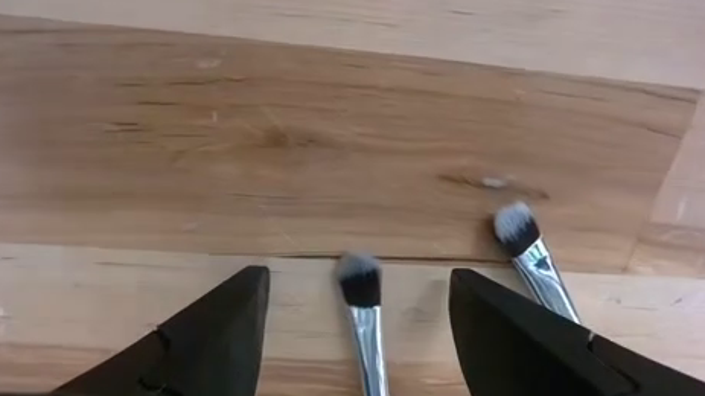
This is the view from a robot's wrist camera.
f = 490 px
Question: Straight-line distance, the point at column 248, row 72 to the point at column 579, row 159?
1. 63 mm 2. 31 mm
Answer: 1

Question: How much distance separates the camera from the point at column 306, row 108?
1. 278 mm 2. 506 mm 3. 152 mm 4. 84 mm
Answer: 4

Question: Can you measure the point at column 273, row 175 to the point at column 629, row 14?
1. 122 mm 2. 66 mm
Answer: 2

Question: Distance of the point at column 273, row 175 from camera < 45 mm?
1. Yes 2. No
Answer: 2

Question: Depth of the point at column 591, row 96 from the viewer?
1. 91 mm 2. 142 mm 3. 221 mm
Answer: 1

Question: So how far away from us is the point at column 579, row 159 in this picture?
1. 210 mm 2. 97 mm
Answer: 2

